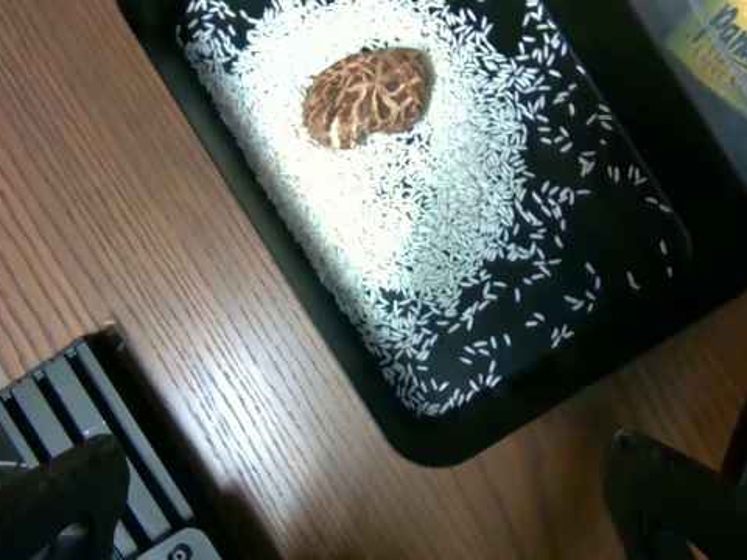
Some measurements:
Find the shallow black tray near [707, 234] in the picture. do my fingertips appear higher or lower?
Lower.

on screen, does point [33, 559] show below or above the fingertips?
Below.

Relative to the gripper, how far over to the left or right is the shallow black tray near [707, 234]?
Right: 16.3cm.

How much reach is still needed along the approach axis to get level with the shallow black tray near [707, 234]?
Roughly 15.4cm.

